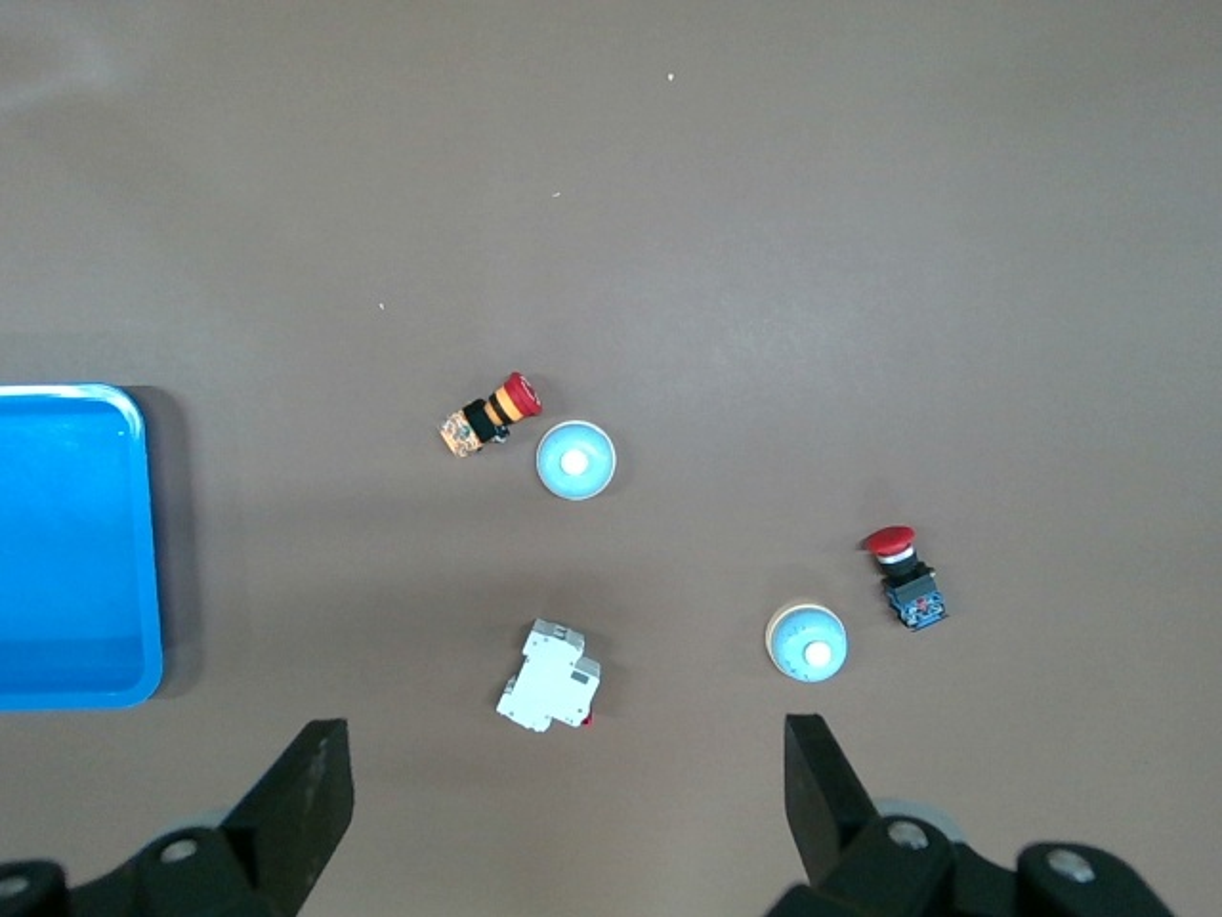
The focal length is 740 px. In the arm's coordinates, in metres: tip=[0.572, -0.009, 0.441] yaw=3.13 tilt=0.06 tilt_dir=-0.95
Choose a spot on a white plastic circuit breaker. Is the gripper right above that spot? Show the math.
White plastic circuit breaker: at (554, 686)
Where the gripper would land: (617, 498)
Gap right in the picture ≈ -0.050 m
Gap up in the picture ≈ -0.147 m
Picture right, in the arm's axes = (cos(yaw), sin(yaw)) = (cos(3.13), sin(3.13)) = (-1.000, 0.012)
Picture up, in the arm's axes = (-sin(yaw), cos(yaw)) = (-0.012, -1.000)
Move = gap right * picture right + gap up * picture up = -0.050 * (-1.000, 0.012) + (-0.147) * (-0.012, -1.000) = (0.052, 0.146) m
Target = tip + move = (0.572, -0.009) + (0.052, 0.146) = (0.624, 0.137) m
Length of the move = sqrt(0.052^2 + 0.146^2) = 0.155 m
Lined up (within 0.02 m)? 0.155 >= 0.02, so no
